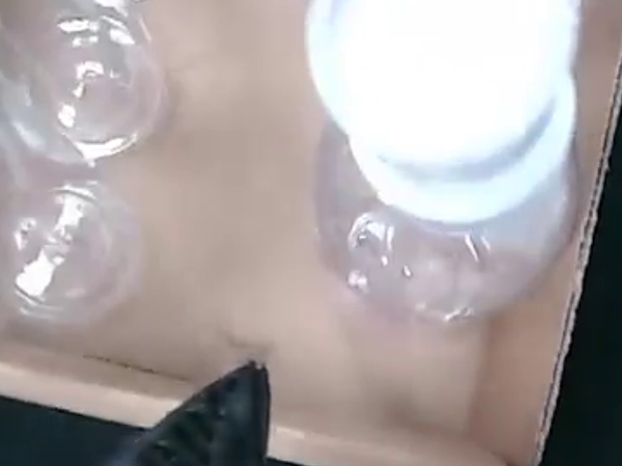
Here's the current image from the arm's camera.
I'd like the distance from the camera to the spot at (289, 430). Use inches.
5.9 inches
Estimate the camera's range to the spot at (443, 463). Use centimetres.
14.7 centimetres
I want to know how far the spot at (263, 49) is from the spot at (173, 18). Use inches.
1.0 inches
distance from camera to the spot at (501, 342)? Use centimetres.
18.3 centimetres
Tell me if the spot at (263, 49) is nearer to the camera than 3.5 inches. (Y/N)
N
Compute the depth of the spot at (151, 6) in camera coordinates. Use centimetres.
21.4 centimetres
